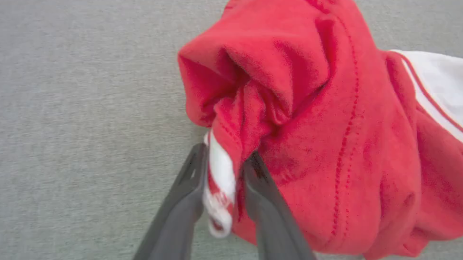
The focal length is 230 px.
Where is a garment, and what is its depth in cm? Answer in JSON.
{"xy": [382, 128], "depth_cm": 10.5}
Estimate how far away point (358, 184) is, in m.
0.103
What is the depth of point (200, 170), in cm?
8.6
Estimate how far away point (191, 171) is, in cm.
8.6
